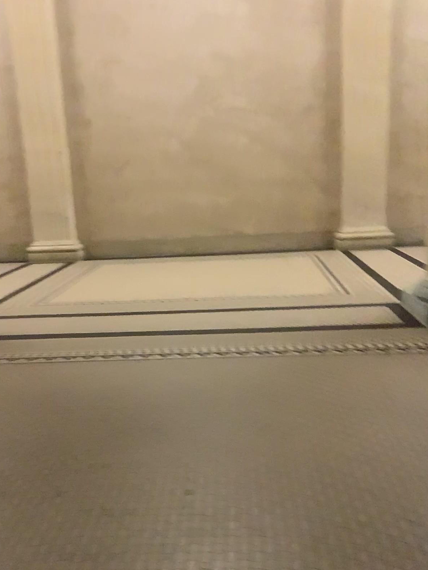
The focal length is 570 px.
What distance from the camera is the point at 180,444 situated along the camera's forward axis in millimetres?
2443

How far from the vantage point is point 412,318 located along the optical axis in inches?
168

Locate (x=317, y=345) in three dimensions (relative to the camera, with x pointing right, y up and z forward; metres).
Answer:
(0.68, -0.40, 3.78)

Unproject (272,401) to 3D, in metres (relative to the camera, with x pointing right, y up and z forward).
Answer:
(0.29, -0.59, 2.88)

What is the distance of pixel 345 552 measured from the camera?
1.72 meters

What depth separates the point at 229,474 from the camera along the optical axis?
2.19 meters

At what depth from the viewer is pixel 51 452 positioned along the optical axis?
7.87 ft

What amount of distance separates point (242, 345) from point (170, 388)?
0.87 metres

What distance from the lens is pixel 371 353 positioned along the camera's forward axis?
11.8 ft

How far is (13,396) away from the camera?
304cm

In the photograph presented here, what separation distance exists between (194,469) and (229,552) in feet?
1.74

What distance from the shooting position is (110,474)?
2.21 meters

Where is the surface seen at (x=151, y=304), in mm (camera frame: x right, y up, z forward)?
(-528, -169, 4808)

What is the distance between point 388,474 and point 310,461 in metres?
0.29

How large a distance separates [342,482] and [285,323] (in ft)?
7.40

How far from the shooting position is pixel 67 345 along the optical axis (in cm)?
391
